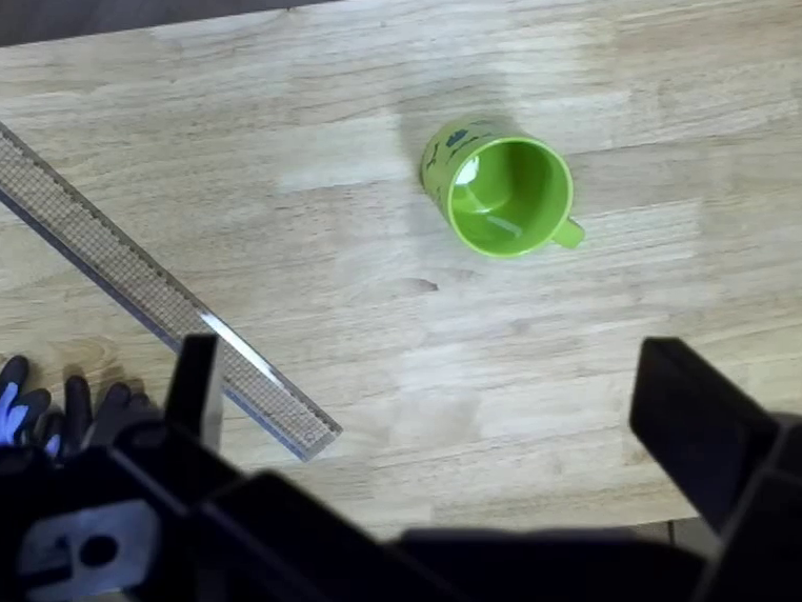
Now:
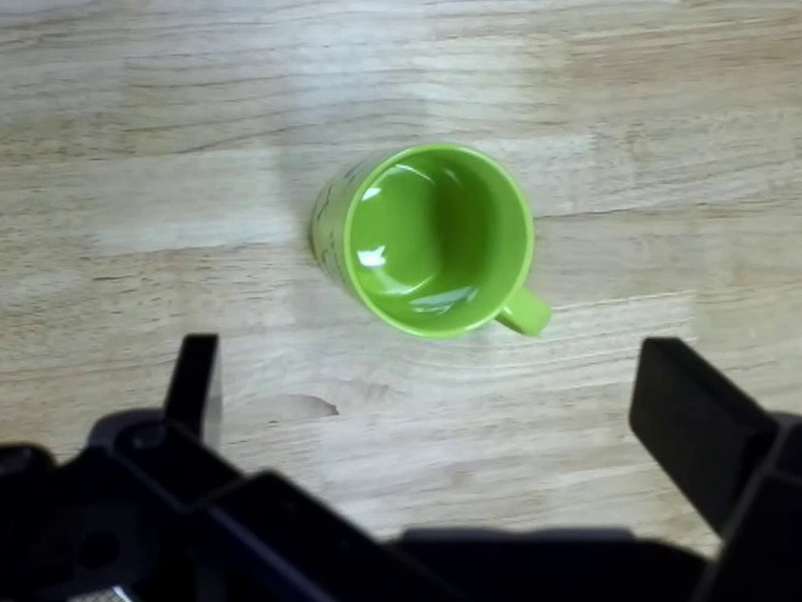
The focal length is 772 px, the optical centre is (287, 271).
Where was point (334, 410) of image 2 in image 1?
[435, 287]
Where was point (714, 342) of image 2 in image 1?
[713, 233]
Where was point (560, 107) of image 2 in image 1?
[607, 72]
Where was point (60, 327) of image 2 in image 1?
[254, 240]
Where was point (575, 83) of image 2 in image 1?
[619, 53]
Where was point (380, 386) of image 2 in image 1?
[467, 271]
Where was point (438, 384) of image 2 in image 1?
[508, 269]
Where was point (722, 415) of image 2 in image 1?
on the gripper
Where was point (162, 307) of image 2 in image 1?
[319, 225]
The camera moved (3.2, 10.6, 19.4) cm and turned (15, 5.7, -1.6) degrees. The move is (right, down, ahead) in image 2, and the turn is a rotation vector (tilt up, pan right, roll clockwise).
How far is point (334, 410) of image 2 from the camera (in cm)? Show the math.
Same point in image 1: (435, 287)
Lens distortion: small
Corrected for the turn = (435, 287) rotated by (-15, -5.7, 1.6) degrees = (357, 497)
Parallax in y = 497 - 410 = 87 px
Pixels from centre = 497 - 271 = 226 px
Depth = (focal length * move down - pixels from centre * move ahead) / parallax = (772 * 10.6 - 226 * 19.4) / 87 = (8183.2 - 4384.4) / 87 = 3798.8 / 87 = 43.7 cm
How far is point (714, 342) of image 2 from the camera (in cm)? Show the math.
Same point in image 1: (713, 233)
Lens distortion: small
Corrected for the turn = (713, 233) rotated by (-15, -5.7, 1.6) degrees = (624, 445)
Parallax in y = 445 - 342 = 103 px
Pixels from centre = 445 - 271 = 174 px
Depth = (focal length * move down - pixels from centre * move ahead) / parallax = (772 * 10.6 - 174 * 19.4) / 103 = (8183.2 - 3375.6) / 103 = 4807.6 / 103 = 46.7 cm
